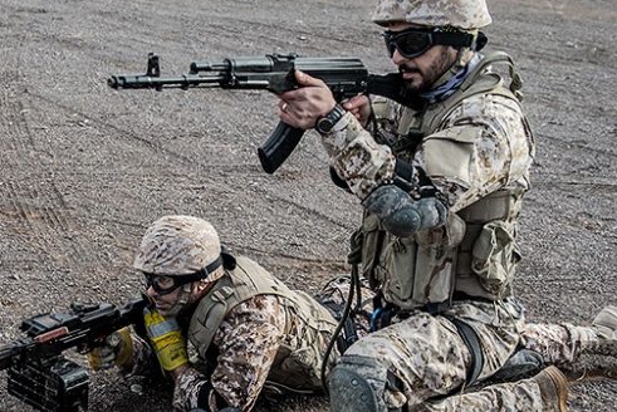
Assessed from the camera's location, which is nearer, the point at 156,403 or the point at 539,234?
the point at 156,403

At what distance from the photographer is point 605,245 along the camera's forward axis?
7703mm

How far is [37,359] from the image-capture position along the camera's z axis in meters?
4.39

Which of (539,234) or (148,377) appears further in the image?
(539,234)

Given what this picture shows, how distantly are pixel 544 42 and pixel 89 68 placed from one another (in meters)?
8.19

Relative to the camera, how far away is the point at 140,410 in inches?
192

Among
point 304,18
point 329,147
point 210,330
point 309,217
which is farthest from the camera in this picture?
point 304,18

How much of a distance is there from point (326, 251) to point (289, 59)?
3.13 metres

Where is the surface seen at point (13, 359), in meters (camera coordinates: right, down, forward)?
(-1.30, 0.68, 4.28)

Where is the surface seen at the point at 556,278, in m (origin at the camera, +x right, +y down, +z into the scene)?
(1.67, 0.50, 7.03)

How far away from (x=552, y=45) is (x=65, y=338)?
13.4 metres

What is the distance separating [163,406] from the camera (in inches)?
194

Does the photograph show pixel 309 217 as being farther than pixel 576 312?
Yes

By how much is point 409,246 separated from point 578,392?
178 cm

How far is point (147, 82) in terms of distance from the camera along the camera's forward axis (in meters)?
4.05

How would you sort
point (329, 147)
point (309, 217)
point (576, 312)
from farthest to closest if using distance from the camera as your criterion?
point (309, 217) → point (576, 312) → point (329, 147)

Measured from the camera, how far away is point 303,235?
293 inches

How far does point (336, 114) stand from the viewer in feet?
13.0

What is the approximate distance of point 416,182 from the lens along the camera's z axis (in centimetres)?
380

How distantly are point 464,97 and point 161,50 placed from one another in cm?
979

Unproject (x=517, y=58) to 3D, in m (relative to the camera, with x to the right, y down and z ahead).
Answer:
(3.03, -2.15, 15.27)

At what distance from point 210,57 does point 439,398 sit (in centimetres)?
929

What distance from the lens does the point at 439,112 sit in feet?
13.9
